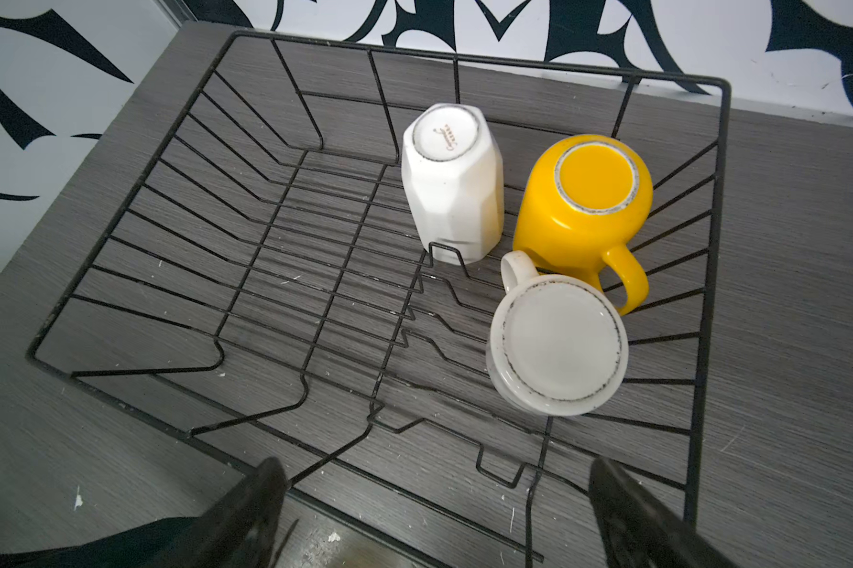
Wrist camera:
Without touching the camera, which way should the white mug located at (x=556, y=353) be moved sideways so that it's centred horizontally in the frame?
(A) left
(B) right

(A)

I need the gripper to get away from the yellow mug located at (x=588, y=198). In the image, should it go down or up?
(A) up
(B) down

(B)

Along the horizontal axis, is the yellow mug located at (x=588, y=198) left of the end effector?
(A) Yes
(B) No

(B)

